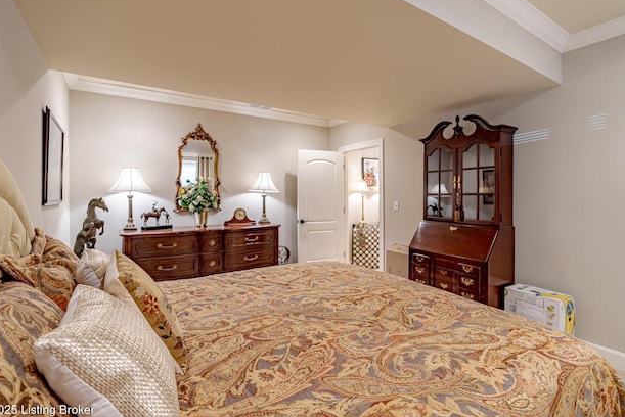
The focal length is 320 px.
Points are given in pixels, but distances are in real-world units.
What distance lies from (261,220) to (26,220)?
3.31 m

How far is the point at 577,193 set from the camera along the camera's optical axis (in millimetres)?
2770

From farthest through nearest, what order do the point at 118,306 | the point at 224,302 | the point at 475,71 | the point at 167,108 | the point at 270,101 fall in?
the point at 167,108, the point at 270,101, the point at 475,71, the point at 224,302, the point at 118,306

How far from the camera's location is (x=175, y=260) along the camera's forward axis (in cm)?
355

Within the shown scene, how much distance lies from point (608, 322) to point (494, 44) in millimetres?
2398

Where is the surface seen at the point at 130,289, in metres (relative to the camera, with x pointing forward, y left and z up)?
(1.07, 0.62, -0.28)

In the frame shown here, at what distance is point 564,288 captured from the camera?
2862mm

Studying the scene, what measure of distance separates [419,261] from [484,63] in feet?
6.46

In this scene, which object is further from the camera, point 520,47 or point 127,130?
point 127,130

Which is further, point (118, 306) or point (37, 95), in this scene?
point (37, 95)

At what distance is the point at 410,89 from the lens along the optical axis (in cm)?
291

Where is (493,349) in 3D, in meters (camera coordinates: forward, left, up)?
(1.17, -0.66, -0.52)

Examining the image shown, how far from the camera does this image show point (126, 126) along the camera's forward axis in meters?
3.82

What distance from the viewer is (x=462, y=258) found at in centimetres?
303

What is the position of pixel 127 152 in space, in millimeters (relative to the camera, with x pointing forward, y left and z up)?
(3836, 2267, 680)

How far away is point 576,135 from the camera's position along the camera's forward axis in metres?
2.77

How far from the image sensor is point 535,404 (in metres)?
0.92

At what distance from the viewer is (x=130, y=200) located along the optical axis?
3654mm

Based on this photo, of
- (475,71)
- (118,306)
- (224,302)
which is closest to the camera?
(118,306)

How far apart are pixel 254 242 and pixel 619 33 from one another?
396cm

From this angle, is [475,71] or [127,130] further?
[127,130]

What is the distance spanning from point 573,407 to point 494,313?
0.57m

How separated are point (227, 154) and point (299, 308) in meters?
3.38
